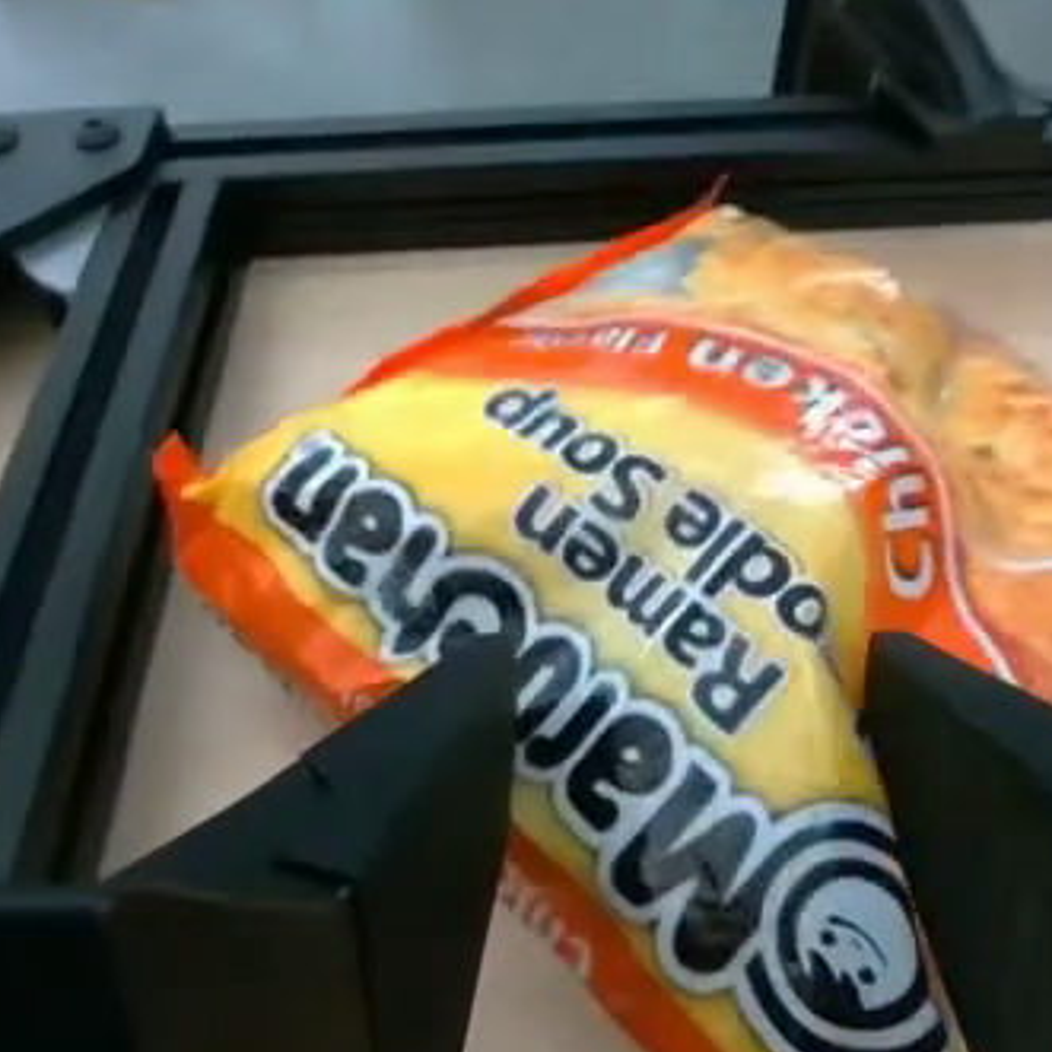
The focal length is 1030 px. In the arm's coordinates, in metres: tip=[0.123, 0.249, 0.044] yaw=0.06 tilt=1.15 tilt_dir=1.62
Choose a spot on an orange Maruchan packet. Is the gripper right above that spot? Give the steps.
Orange Maruchan packet: at (745, 526)
Where the gripper would land: (689, 678)
Gap right in the picture ≈ 0.007 m
Gap up in the picture ≈ 0.017 m
Picture right, in the arm's axes = (cos(yaw), sin(yaw)) = (cos(0.06), sin(0.06)) = (0.998, 0.060)
Picture up, in the arm's axes = (-sin(yaw), cos(yaw)) = (-0.060, 0.998)
Move = gap right × picture right + gap up × picture up = 0.007 × (0.998, 0.060) + 0.017 × (-0.060, 0.998) = (0.006, 0.017) m
Goal = tip + move = (0.123, 0.249) + (0.006, 0.017) = (0.129, 0.266) m
Distance to move = √(0.006² + 0.017²) = 0.018 m
Lined up (within 0.02 m)? 0.018 < 0.02, so yes
